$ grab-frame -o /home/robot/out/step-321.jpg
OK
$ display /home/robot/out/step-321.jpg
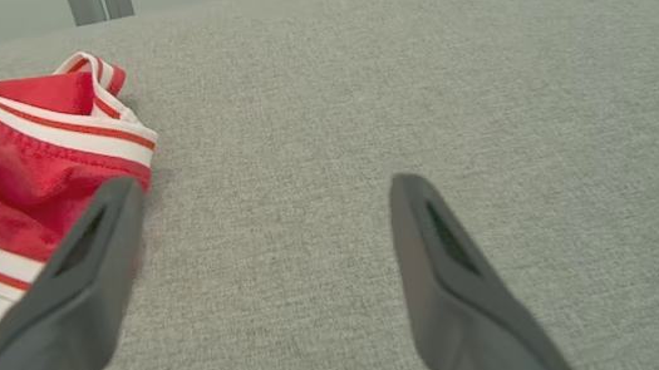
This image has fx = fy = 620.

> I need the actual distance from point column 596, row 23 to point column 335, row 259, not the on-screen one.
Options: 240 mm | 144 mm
240 mm
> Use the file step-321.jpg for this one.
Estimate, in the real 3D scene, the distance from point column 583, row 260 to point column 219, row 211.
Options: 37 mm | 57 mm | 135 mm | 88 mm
135 mm
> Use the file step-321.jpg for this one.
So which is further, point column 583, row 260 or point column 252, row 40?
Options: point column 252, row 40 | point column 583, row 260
point column 252, row 40
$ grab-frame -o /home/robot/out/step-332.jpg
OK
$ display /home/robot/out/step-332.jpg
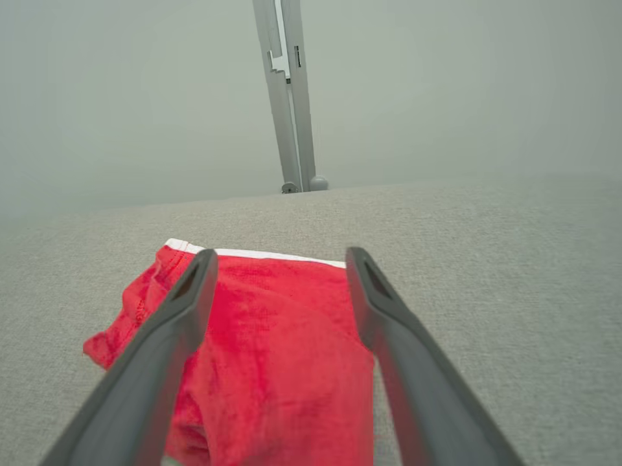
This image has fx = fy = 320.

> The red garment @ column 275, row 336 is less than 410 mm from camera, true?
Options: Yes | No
Yes
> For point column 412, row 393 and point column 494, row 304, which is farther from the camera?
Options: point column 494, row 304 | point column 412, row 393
point column 494, row 304
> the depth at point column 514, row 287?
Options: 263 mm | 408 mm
263 mm
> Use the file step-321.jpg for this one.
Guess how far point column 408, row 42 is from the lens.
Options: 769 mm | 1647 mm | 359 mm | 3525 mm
359 mm
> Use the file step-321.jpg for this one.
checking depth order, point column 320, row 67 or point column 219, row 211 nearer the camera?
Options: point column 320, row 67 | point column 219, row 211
point column 219, row 211
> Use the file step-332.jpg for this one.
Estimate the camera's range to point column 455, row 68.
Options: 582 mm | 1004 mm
582 mm
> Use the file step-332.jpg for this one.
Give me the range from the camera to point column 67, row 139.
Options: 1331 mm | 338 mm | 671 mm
671 mm
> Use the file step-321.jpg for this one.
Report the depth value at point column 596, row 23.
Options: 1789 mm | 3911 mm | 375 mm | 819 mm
375 mm
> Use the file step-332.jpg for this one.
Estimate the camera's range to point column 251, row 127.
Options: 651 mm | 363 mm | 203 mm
651 mm
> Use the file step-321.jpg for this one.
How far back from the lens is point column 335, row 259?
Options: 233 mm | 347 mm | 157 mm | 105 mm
233 mm
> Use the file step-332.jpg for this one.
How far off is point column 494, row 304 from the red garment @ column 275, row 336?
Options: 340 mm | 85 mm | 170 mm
170 mm
